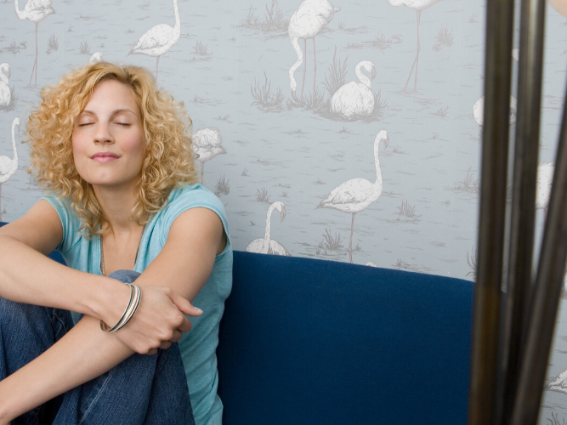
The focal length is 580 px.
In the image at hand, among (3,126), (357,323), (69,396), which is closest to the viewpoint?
(69,396)

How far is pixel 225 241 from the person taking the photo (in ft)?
4.28

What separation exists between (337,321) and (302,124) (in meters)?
0.57

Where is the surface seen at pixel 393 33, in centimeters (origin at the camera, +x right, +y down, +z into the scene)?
(28, -46, 149)

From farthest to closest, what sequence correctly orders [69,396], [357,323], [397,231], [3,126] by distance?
[3,126] > [397,231] > [357,323] > [69,396]

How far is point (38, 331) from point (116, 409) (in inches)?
9.9

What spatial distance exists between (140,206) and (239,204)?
1.31 feet

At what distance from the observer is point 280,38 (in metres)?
1.58

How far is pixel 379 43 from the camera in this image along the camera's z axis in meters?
1.50

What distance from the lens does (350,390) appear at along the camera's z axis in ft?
4.08

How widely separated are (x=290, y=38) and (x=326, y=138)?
29cm

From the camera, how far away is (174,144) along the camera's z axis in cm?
137

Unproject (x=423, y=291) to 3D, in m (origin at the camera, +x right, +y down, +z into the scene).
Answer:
(0.30, 0.17, 1.26)

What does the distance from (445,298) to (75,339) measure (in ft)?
2.47

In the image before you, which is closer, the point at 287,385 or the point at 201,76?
the point at 287,385

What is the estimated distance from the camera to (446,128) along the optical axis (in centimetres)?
147

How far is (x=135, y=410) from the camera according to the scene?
40.1 inches

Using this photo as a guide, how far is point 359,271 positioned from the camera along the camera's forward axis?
1.31 meters

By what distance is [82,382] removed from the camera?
103cm

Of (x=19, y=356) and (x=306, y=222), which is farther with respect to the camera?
(x=306, y=222)

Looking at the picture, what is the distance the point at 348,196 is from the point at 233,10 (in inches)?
24.1

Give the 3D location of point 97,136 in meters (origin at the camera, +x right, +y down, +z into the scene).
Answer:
(-0.41, -0.17, 1.26)

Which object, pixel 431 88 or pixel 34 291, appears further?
pixel 431 88
